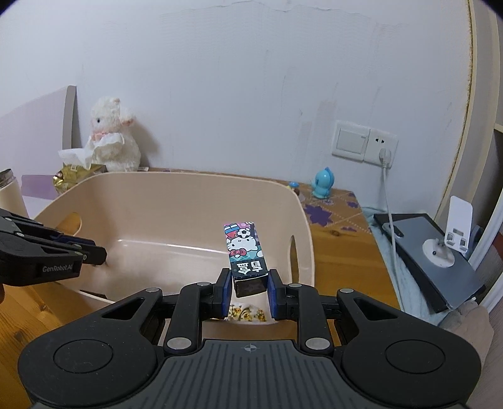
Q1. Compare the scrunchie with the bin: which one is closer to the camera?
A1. The scrunchie

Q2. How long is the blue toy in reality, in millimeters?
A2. Around 75 millimetres

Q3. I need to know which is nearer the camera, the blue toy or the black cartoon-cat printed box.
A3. The black cartoon-cat printed box

